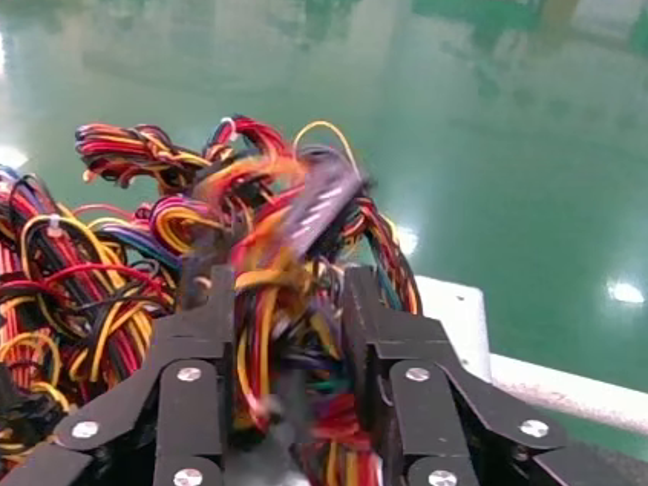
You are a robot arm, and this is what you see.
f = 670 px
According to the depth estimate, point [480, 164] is 2.54 m from the camera.
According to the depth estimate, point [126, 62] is 2.91 m from the camera.
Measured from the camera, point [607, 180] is 2.54 m away.
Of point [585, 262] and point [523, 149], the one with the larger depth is point [523, 149].
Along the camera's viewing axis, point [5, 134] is 2.30 m out.
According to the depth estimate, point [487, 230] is 2.22 m from the camera.
